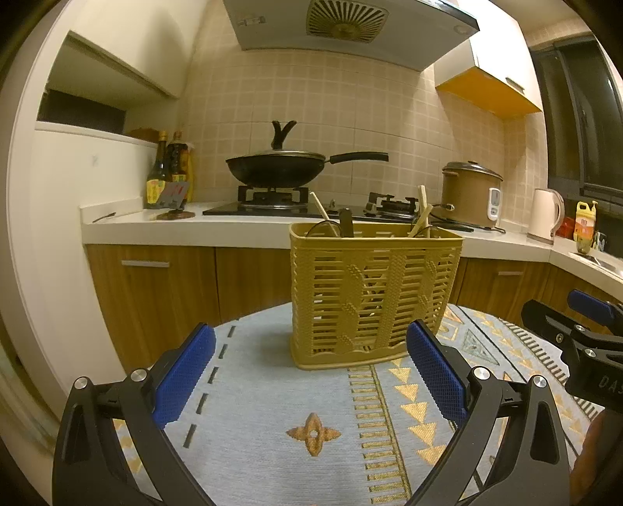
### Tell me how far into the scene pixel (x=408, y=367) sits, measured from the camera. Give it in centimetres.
24 cm

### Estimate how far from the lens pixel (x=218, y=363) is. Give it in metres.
0.23 m

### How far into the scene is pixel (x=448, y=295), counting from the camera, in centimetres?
24 cm

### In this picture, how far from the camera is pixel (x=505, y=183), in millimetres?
1015 mm

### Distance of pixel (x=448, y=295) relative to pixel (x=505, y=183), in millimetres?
1345 mm

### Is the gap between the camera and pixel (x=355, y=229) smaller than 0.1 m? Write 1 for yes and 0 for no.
0

